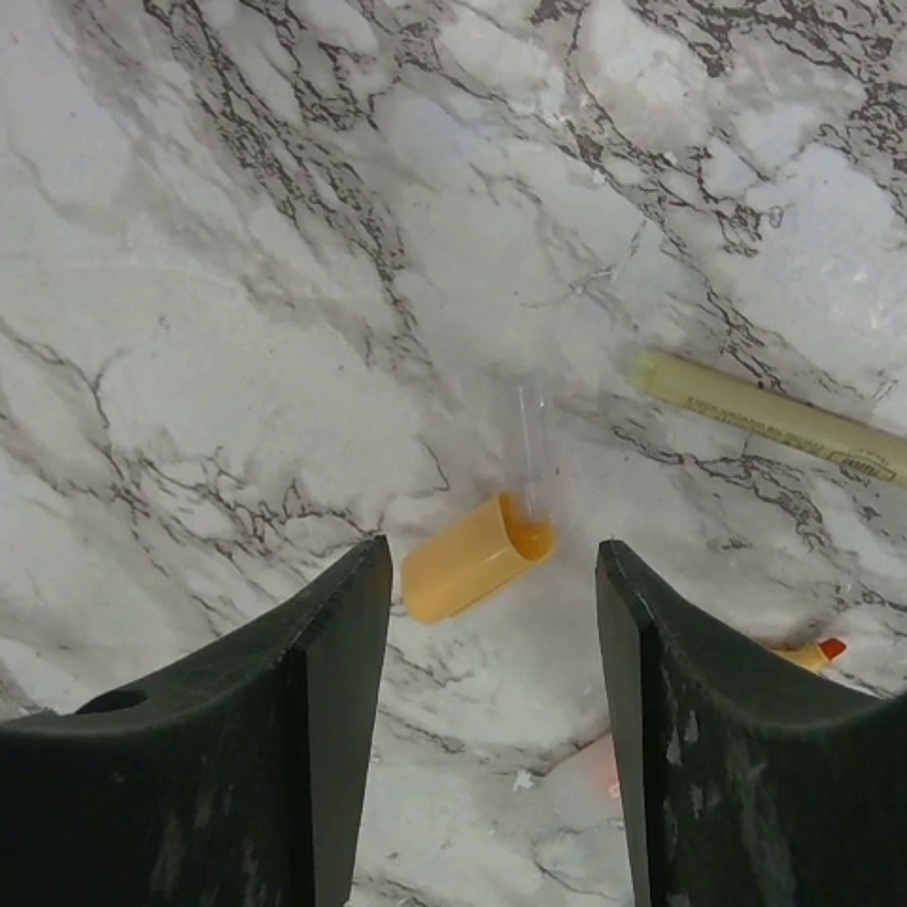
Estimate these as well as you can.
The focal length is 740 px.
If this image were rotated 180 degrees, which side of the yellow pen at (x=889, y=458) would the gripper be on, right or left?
right
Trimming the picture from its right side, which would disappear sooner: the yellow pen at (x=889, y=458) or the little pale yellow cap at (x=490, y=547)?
the yellow pen
